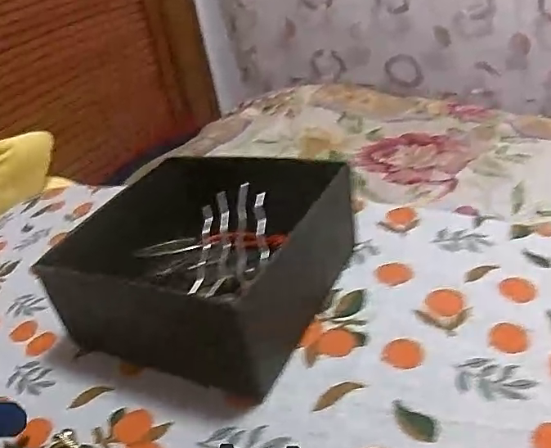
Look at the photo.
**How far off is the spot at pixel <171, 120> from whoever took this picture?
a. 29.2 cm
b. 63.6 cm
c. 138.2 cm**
c

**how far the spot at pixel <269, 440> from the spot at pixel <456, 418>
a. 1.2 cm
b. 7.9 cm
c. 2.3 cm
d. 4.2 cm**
b

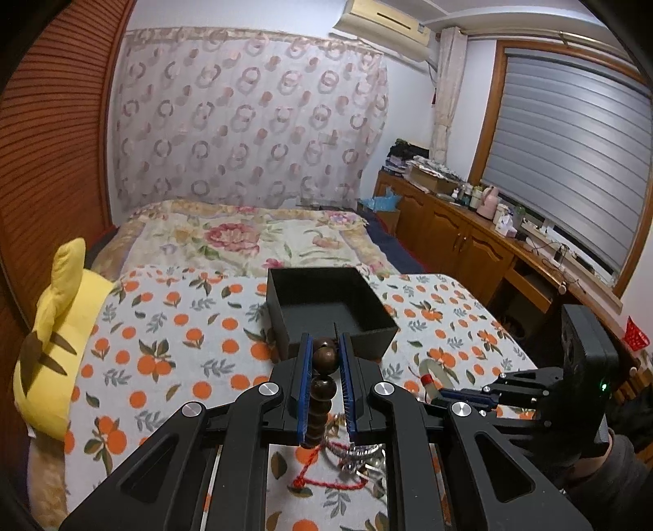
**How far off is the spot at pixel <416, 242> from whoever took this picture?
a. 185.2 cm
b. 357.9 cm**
a

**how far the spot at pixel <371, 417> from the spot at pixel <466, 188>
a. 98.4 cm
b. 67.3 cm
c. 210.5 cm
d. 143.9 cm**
c

